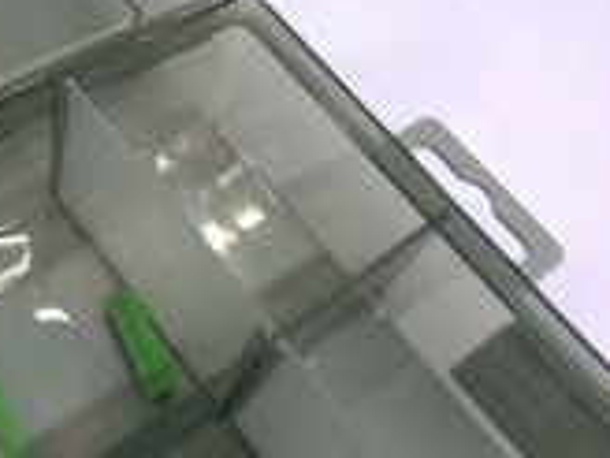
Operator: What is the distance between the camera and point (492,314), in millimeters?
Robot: 168 mm
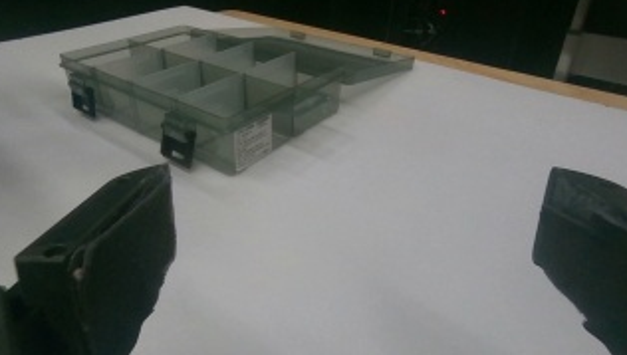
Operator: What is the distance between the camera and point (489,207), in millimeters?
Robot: 252 mm
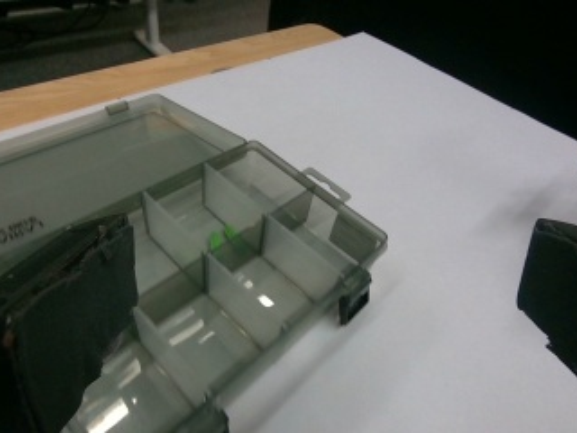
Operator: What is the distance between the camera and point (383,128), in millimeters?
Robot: 421 mm
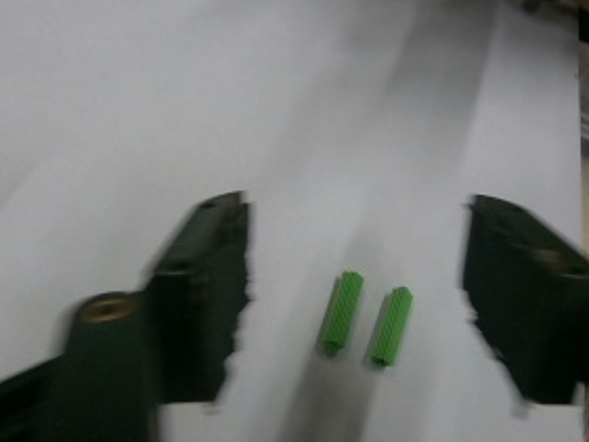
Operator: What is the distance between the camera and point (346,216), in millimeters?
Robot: 160 mm
